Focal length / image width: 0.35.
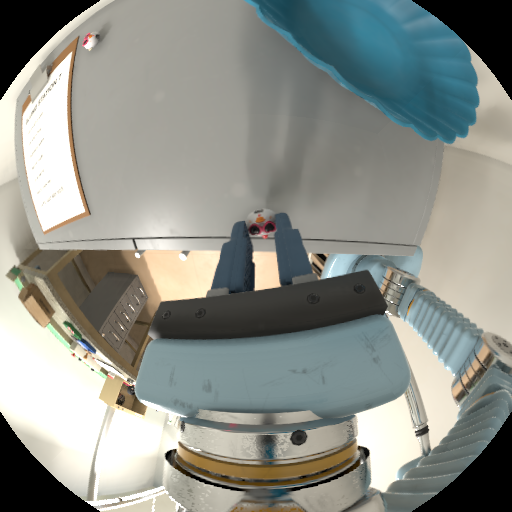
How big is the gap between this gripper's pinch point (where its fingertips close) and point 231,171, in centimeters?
6.5

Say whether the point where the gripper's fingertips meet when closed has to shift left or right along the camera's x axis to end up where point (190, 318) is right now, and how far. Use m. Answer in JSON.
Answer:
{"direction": "left", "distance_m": 0.032}

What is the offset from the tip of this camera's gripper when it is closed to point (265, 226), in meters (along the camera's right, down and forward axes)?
(0.002, -0.003, -0.006)

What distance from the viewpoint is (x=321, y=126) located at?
0.414 feet

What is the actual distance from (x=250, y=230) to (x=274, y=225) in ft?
0.067

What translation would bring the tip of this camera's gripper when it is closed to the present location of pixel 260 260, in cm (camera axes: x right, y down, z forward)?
(2.3, 5.0, 102.5)

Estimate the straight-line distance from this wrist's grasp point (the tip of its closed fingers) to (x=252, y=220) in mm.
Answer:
13

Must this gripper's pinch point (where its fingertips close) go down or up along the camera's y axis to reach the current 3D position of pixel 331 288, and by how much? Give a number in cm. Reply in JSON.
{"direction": "down", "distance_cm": 3.3}

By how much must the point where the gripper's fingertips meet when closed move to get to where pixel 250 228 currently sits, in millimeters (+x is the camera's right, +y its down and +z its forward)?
(-11, -2, -4)

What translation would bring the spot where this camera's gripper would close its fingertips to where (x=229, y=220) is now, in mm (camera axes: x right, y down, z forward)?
(-34, -16, 30)

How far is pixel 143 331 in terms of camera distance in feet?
6.040

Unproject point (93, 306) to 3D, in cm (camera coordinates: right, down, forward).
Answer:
(-124.8, 38.8, 94.8)

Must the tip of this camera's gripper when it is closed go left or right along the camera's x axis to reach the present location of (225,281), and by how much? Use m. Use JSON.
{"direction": "left", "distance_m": 0.022}

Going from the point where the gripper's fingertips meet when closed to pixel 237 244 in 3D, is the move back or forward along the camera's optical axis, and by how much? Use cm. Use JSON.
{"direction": "back", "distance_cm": 3.3}

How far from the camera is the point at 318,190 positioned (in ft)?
0.527

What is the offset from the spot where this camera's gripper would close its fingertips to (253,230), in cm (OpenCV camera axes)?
(-0.8, 0.0, -0.3)

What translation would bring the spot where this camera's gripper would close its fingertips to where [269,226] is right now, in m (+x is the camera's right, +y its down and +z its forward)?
(0.005, -0.003, -0.006)

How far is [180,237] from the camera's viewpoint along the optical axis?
0.650 ft
